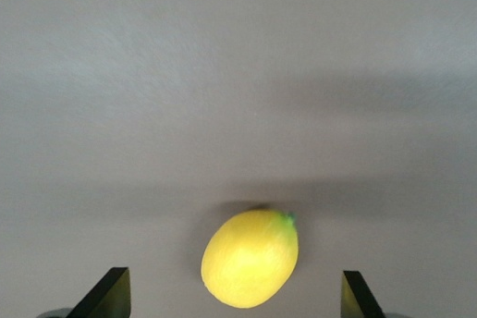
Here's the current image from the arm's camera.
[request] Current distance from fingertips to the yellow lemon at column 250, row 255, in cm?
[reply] 6.8 centimetres
